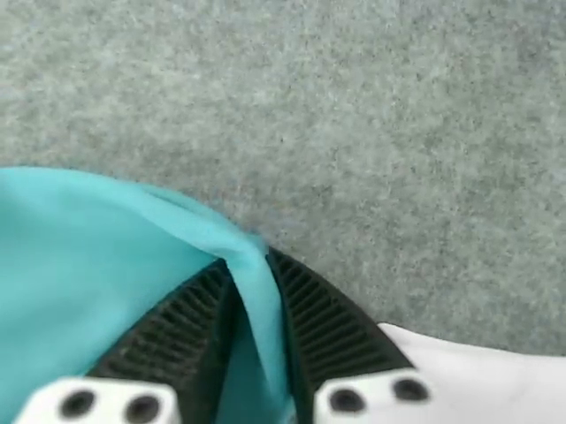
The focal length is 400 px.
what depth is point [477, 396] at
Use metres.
0.125 metres

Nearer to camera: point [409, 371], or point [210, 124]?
point [409, 371]

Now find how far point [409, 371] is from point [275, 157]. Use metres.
0.087 metres

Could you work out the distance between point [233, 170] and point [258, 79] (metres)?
0.035 metres

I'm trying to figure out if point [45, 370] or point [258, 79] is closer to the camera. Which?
point [45, 370]

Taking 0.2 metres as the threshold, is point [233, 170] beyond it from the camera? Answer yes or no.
no

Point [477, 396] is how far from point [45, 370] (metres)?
0.133 metres

